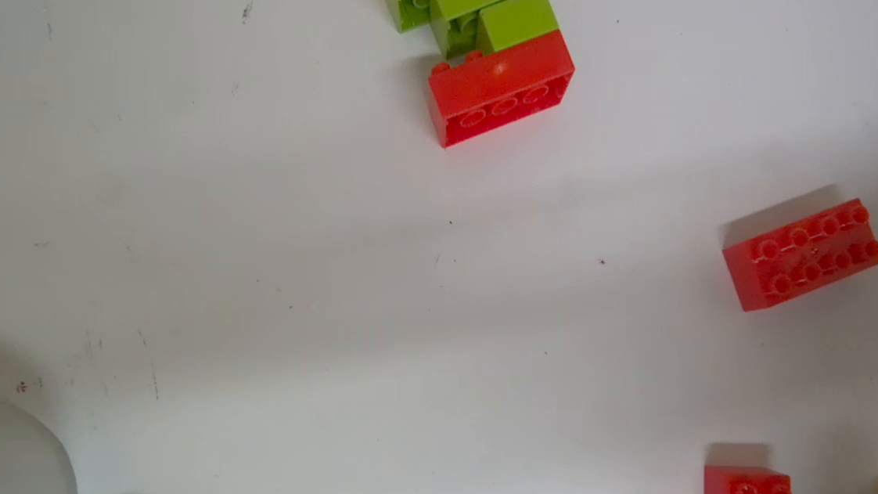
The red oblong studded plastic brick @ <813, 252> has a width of 3.1 cm.
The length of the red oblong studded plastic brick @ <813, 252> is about 6.9 cm.
